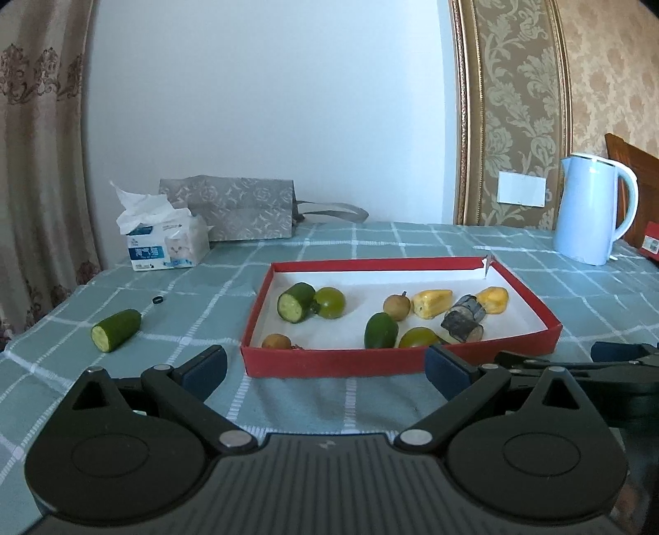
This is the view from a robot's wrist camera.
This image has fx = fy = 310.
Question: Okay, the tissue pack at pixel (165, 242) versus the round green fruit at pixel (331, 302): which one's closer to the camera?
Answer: round green fruit

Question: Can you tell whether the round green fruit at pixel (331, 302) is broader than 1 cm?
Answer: yes

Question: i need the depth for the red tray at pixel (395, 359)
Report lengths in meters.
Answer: 0.243

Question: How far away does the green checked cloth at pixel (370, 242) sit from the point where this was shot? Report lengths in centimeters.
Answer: 59.0

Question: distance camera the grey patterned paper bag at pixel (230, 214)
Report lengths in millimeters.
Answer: 585

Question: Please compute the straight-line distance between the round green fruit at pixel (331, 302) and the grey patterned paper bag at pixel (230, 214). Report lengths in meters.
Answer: 0.360

